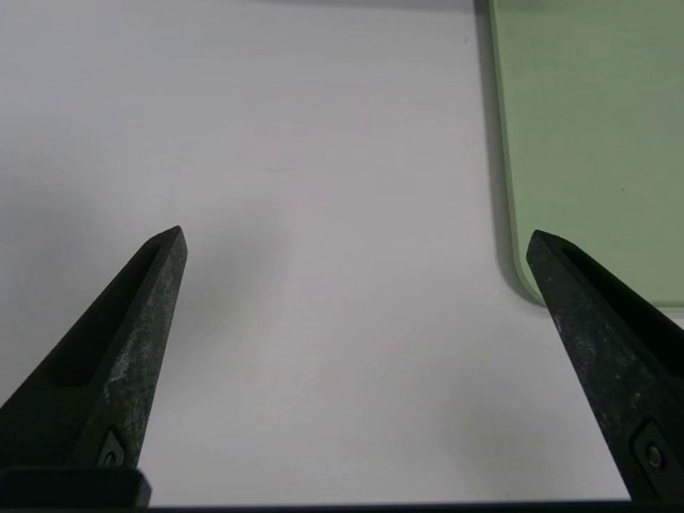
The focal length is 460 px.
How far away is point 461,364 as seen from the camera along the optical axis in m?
0.285

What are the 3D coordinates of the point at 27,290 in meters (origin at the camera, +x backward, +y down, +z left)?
(-0.264, 0.020, 0.187)

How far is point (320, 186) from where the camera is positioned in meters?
0.303

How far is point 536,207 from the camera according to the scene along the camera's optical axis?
31.5 cm

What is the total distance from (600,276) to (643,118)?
0.309 m

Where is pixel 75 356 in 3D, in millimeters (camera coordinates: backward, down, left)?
(-78, 17, 47)

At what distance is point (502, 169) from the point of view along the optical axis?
0.322m

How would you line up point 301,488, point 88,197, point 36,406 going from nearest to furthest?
point 36,406 → point 301,488 → point 88,197

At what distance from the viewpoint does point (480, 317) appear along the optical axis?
293mm

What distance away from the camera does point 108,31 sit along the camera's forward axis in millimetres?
313

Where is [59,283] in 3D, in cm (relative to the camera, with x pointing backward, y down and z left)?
(-26.8, 1.6, 17.0)

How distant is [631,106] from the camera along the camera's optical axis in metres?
0.344

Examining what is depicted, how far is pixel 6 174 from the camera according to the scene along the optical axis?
280 mm

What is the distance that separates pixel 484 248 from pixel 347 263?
0.300 ft

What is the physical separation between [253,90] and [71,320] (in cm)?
18.8

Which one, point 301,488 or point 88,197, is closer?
point 301,488

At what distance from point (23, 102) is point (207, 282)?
174 millimetres

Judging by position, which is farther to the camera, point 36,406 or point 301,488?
point 301,488

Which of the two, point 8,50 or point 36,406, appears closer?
point 36,406

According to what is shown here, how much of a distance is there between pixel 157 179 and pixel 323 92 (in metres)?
0.127

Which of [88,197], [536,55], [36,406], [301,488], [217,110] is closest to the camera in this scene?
[36,406]

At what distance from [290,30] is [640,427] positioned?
0.326m

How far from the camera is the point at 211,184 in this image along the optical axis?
294mm
